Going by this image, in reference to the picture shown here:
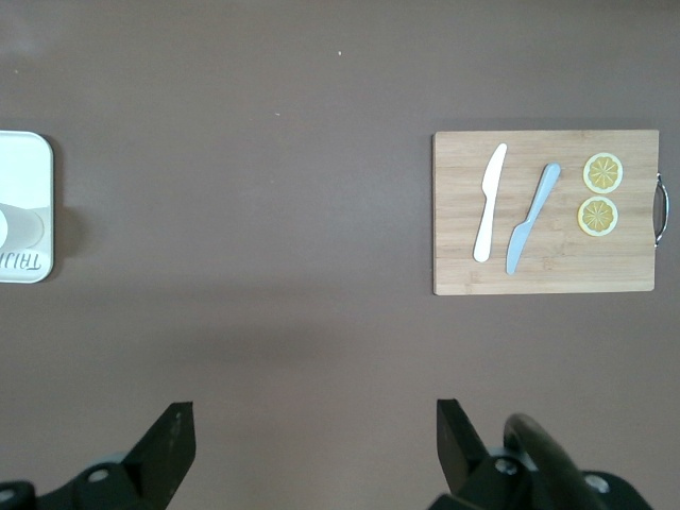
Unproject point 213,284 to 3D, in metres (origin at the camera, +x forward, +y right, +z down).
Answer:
(0.615, -0.194, 0.041)

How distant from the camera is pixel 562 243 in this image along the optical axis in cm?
60.6

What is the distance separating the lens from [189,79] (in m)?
0.597

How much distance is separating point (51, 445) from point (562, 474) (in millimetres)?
769

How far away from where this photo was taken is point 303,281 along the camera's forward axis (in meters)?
0.616

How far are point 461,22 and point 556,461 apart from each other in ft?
2.114

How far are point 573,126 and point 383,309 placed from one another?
1.289 feet

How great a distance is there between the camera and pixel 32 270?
1.992 feet

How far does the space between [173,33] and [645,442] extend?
0.948m

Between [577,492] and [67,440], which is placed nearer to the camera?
[577,492]

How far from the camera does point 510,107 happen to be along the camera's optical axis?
0.604 metres

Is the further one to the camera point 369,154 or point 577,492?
point 369,154

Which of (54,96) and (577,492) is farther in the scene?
(54,96)

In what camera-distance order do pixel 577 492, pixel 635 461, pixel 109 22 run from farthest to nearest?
pixel 635 461 → pixel 109 22 → pixel 577 492

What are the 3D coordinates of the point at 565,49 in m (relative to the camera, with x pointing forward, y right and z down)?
(0.600, 0.329, -0.306)

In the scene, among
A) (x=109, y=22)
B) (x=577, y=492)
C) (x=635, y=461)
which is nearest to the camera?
(x=577, y=492)

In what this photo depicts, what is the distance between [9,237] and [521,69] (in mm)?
782

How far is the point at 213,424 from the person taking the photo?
0.628 m

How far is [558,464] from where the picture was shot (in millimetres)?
99

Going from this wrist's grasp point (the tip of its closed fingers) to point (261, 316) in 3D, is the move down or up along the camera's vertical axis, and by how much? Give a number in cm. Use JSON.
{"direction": "down", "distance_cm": 3.0}

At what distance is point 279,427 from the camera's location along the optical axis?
629 millimetres

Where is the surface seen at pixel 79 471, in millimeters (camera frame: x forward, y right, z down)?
(630, -408, 332)

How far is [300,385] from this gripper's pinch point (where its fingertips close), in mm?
484

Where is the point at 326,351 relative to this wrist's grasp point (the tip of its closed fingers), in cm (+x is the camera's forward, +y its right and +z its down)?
(45.9, -1.3, 8.3)

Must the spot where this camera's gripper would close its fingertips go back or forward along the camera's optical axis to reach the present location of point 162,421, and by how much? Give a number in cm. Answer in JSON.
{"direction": "back", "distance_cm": 3.2}

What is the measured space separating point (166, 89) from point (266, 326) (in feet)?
1.242

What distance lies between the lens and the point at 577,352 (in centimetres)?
62.7
